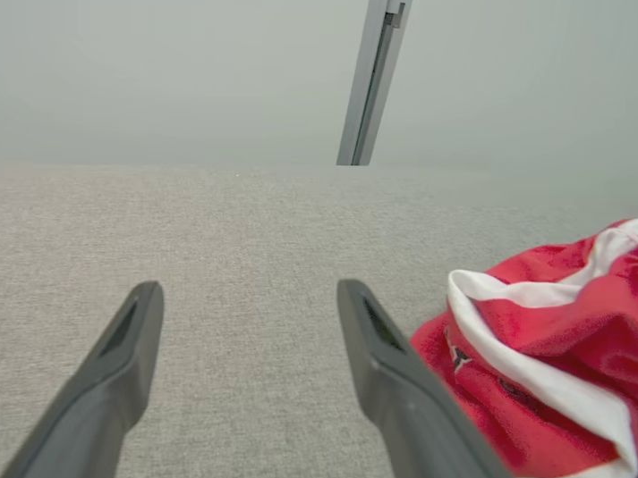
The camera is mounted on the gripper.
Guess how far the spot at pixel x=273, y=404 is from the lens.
201 mm
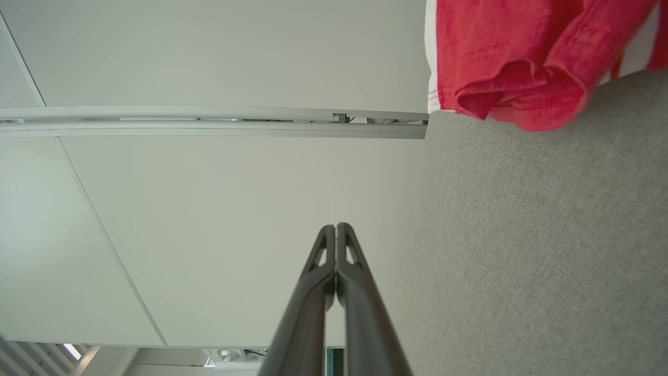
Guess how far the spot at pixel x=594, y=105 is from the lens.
126 mm
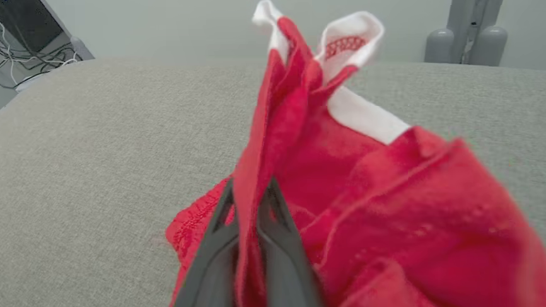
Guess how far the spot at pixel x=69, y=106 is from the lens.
394 mm
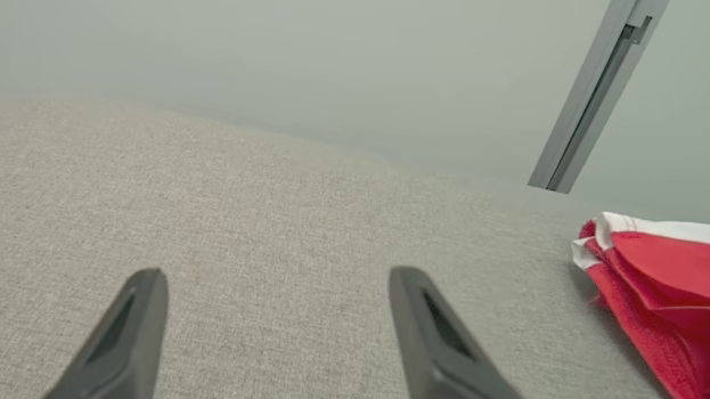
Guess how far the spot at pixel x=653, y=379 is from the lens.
297 mm
